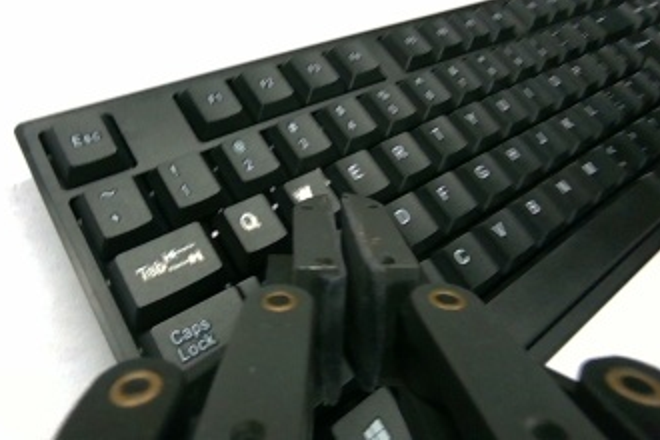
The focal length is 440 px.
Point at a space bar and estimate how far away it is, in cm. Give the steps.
Location: (545, 291)
Edges: (567, 240), (601, 276)
Apparent size = √((601 − 567)² + (276 − 240)²) = 50 px
True size ≈ 1.5 cm
Distance = focal length × true size ÷ apparent size = 440 × 1.5 ÷ 50 = 13.2 cm
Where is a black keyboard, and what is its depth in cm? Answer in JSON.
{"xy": [513, 115], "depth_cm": 16.4}
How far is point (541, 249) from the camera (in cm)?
14.3
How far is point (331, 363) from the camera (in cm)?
7.8
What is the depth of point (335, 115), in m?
0.140
